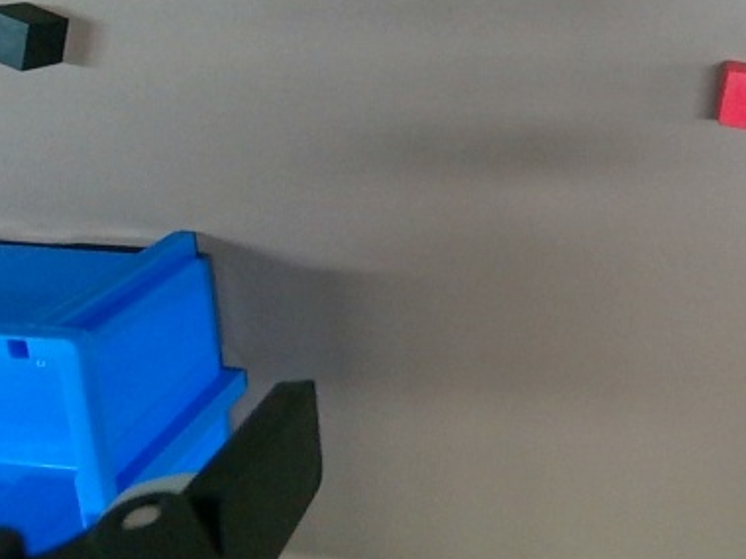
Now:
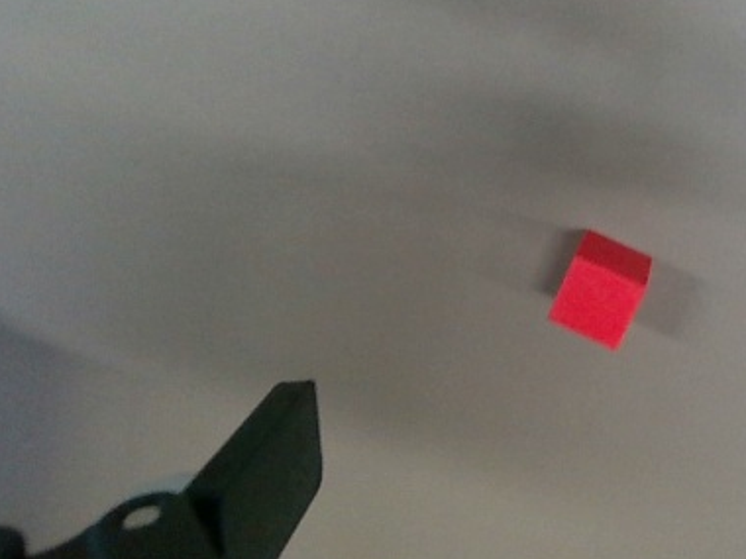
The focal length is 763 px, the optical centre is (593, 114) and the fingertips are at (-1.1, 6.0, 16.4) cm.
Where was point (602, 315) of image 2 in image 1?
out of view
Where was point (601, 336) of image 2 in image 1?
out of view
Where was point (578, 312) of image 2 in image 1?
[740, 112]
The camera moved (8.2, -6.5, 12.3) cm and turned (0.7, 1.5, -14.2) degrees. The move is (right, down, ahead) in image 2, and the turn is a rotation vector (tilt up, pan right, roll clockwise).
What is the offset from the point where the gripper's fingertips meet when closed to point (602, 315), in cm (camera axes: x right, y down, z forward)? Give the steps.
Match in image 1: out of view, so can't triangulate
Depth ≈ 34.4 cm
Right of the camera = (x - centre x) * depth / focal length = (602 - 593) * 34.4 / 763 = 0.4 cm
Down from the camera = (y - centre y) * depth / focal length = (315 - 114) * 34.4 / 763 = 9.1 cm
Offset = (right, down, depth) - fingertips = (0.4, 9.1, 34.4) - (-1.1, 6.0, 16.4) = (1.5, 3.1, 18.0) cm
Would closing now pinch that exact spot? no
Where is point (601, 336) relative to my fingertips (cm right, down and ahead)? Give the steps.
Match in image 1: out of view, so can't triangulate
Depth ≈ 34.5 cm
Right of the camera = (x - centre x) * depth / focal length = (601 - 593) * 34.5 / 763 = 0.4 cm
Down from the camera = (y - centre y) * depth / focal length = (336 - 114) * 34.5 / 763 = 10.0 cm
Offset = (right, down, depth) - fingertips = (0.4, 10.0, 34.5) - (-1.1, 6.0, 16.4) = (1.5, 4.0, 18.1) cm
Would closing now pinch that exact spot? no
